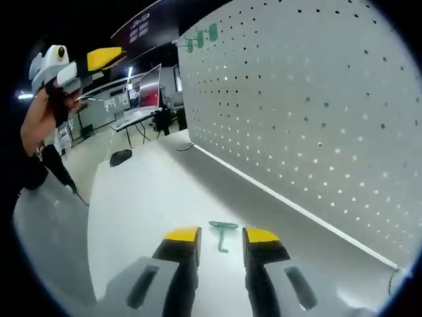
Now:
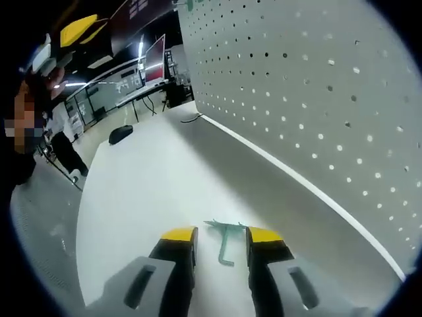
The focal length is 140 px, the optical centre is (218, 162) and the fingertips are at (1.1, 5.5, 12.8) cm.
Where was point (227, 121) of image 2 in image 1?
[218, 152]
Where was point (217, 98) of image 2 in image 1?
[209, 133]
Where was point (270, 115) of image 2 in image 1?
[260, 153]
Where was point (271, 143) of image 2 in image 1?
[261, 174]
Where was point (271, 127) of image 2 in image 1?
[261, 162]
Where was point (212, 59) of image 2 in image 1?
[209, 96]
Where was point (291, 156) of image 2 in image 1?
[279, 184]
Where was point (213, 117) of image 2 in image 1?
[205, 147]
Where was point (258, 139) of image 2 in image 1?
[250, 170]
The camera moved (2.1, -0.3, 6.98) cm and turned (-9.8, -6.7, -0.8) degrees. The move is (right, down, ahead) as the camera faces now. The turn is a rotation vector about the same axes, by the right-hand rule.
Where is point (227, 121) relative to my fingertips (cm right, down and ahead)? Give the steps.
Same point in image 1: (218, 152)
Lens distortion: small
Without the rotation = (218, 152) rotated by (9.8, 6.7, 0.8) degrees = (235, 127)
Shift in x = 235 - 227 = 8 px, too small to triangulate
Depth ≈ 26.9 cm
Right of the camera = (x - centre x) * depth / focal length = (227 - 218) * 26.9 / 140 = 1.7 cm
Down from the camera = (y - centre y) * depth / focal length = (121 - 162) * 26.9 / 140 = -7.9 cm
From the fingertips = (right, down, depth) - fingertips = (1.7, -7.9, 26.9) - (1.1, 5.5, 12.8) = (0.6, -13.4, 14.1) cm
If I closed now, would that point be between the fingertips? no
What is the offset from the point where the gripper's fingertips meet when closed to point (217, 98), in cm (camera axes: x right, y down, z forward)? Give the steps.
Same point in image 1: (209, 133)
Lens distortion: small
Without the rotation = (209, 133) rotated by (9.8, 6.7, 0.8) degrees = (226, 107)
Shift in x = 226 - 217 = 9 px, too small to triangulate
Depth ≈ 25.9 cm
Right of the camera ≈ -0.3 cm
Down from the camera ≈ -12.8 cm
From the fingertips = (right, down, depth) - fingertips = (-0.3, -12.8, 25.9) - (1.1, 5.5, 12.8) = (-1.4, -18.3, 13.1) cm
If I closed now, would that point be between the fingertips? no
